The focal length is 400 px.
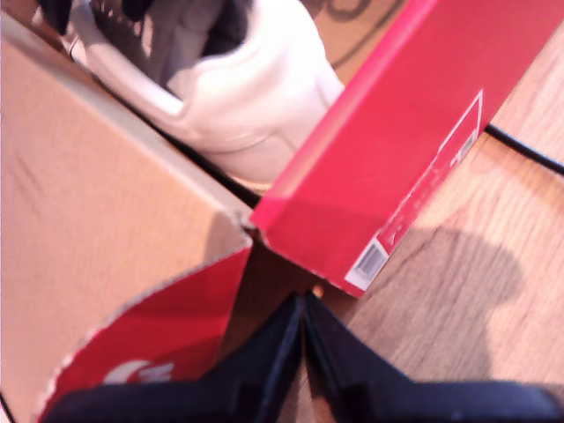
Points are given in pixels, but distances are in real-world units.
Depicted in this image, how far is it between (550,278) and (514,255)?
1.6cm

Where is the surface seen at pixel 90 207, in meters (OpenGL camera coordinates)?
(-0.060, 0.004, -0.118)

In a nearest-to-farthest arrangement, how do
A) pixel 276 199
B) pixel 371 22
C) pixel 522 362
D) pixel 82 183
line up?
pixel 276 199 → pixel 82 183 → pixel 522 362 → pixel 371 22

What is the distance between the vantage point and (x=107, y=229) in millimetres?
114

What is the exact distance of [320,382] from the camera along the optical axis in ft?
0.315

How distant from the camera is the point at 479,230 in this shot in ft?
0.588

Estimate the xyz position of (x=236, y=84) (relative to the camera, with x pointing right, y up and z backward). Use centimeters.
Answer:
(-1.8, 4.5, -13.3)

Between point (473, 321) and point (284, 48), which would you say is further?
point (473, 321)

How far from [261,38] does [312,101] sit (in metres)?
0.030

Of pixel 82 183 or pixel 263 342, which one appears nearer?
pixel 263 342

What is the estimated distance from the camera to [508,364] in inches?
6.27

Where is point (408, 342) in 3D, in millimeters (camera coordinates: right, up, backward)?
(51, -54, -175)

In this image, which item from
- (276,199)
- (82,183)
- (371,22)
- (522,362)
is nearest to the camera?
(276,199)

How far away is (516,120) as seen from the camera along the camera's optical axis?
0.618 feet

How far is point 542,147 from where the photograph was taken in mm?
181

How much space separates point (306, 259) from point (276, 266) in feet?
0.349

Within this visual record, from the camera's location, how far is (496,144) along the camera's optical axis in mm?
189

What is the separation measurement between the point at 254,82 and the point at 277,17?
22mm

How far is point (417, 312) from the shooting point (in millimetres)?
177

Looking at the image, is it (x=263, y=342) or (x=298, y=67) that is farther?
(x=298, y=67)

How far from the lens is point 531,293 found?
0.165 m

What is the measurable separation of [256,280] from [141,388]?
0.152 meters

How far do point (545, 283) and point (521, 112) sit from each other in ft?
0.265
